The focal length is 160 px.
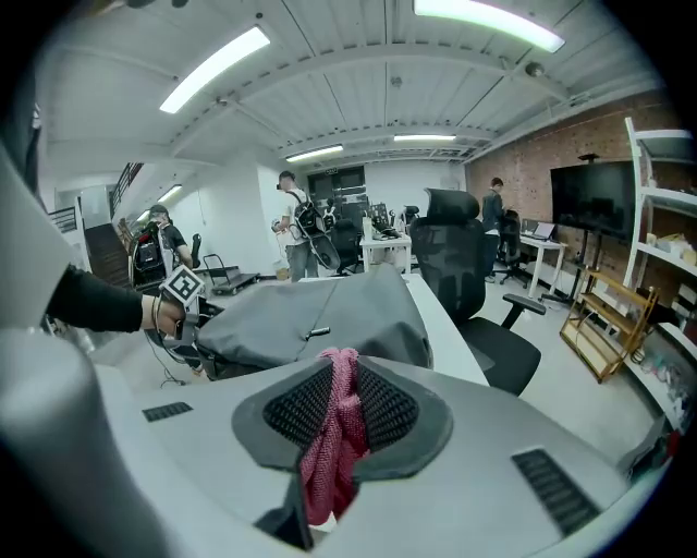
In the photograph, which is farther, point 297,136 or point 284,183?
point 297,136

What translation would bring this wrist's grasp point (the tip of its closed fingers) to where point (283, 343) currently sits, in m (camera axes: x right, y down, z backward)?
(-0.087, 0.051, -0.128)

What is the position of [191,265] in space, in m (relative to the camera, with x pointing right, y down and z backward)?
(-3.766, -0.257, -3.171)

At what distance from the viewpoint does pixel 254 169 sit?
2743 mm

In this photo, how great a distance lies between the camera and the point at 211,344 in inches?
9.19

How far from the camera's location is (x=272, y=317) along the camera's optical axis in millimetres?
313

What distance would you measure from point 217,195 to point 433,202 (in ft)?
14.374

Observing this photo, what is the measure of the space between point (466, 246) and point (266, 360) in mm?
944

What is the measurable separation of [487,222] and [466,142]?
2.673m

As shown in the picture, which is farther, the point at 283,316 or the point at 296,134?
the point at 296,134

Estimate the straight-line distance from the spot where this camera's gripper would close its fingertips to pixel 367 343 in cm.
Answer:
7.1

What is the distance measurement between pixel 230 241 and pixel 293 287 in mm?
3951

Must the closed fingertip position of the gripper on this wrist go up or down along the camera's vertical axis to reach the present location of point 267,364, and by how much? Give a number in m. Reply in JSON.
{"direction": "down", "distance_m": 0.070}

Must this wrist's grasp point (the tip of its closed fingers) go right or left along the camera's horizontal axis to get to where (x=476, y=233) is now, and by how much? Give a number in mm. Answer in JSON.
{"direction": "right", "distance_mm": 718}

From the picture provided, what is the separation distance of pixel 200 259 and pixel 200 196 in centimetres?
167.7

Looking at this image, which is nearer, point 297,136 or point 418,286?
point 418,286

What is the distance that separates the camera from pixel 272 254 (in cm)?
332.2

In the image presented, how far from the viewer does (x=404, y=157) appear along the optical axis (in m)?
3.878

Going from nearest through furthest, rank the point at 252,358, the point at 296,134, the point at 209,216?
the point at 252,358 < the point at 296,134 < the point at 209,216

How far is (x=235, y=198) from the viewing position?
299.4 cm

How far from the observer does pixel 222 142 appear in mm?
2136

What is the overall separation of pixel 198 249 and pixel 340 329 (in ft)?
15.818

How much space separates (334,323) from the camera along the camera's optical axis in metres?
0.237

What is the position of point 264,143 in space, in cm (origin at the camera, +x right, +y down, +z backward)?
(-170.3, -279.7, -271.7)

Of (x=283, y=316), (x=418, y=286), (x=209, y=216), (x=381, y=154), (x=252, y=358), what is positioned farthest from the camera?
(x=381, y=154)

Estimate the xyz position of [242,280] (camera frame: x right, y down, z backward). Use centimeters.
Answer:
(-212.6, 9.9, -310.2)

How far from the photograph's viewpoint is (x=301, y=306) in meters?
0.328
